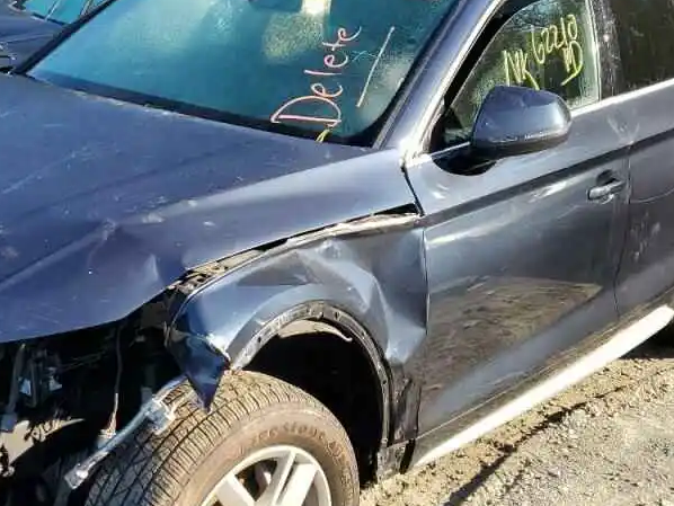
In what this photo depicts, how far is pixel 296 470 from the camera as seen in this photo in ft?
9.48

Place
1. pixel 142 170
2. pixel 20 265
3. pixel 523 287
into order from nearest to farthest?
pixel 20 265 → pixel 142 170 → pixel 523 287

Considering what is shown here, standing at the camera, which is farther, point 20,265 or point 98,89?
point 98,89

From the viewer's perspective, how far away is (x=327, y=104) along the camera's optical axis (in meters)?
3.31

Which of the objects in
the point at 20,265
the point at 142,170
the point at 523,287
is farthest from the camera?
the point at 523,287

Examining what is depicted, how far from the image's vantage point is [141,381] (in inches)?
106

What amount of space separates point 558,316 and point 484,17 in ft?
3.35

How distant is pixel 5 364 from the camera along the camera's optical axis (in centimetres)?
249

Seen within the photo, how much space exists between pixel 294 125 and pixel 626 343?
174cm

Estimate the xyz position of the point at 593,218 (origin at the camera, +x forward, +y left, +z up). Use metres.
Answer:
(3.84, -0.85, 0.12)

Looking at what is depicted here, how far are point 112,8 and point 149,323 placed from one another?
2.03m

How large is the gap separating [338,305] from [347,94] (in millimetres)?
785

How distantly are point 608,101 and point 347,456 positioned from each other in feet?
5.71

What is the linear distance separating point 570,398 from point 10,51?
4.53 m

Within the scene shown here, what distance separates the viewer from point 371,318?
296 cm

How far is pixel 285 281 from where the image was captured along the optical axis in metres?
2.70

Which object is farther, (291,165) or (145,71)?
(145,71)

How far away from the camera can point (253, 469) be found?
2.85 metres

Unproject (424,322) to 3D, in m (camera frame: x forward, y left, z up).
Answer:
(3.17, -0.24, -0.19)

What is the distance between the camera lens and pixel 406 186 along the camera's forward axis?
3.12m

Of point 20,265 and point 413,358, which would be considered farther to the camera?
point 413,358

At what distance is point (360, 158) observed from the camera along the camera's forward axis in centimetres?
307

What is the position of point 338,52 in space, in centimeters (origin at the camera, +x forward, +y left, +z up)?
(347, 0, 62)
